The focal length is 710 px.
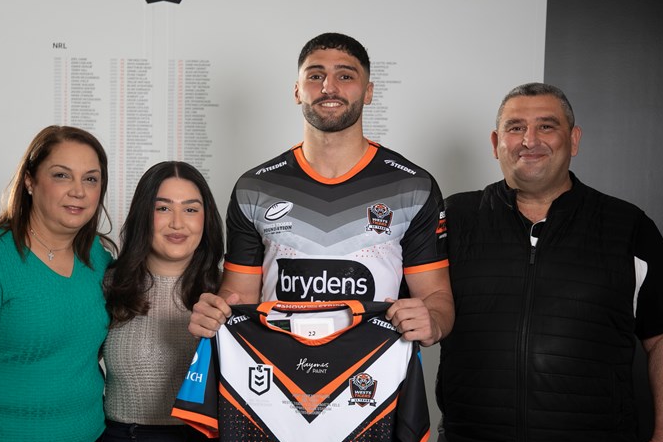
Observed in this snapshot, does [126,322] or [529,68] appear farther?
[529,68]

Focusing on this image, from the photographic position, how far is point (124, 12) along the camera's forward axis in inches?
137

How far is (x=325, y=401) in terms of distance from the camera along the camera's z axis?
73.2 inches

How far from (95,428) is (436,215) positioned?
120 cm

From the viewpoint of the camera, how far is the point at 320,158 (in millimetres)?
2208

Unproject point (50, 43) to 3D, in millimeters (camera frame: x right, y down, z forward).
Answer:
(-1389, -877, 3503)

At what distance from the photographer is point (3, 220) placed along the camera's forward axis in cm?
201

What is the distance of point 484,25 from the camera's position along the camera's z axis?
3.28 meters

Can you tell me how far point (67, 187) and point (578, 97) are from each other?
7.43 feet

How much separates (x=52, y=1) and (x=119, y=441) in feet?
7.83

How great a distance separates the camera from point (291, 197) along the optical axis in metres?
2.18

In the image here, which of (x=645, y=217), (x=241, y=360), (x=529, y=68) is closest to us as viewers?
(x=241, y=360)

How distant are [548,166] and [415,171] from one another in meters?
0.42

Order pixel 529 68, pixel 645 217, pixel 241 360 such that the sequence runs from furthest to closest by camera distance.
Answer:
1. pixel 529 68
2. pixel 645 217
3. pixel 241 360

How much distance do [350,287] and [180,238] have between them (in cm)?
53

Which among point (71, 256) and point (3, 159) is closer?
point (71, 256)

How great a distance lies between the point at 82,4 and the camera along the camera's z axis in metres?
3.48

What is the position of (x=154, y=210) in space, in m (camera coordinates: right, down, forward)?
(-0.53, -0.03, 2.13)

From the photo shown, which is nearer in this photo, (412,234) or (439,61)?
(412,234)

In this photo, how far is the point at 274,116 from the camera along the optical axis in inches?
133

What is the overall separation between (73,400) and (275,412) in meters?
0.60

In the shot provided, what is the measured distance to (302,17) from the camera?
11.1 feet

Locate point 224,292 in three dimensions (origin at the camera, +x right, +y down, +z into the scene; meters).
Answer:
(-0.34, 0.23, 2.23)
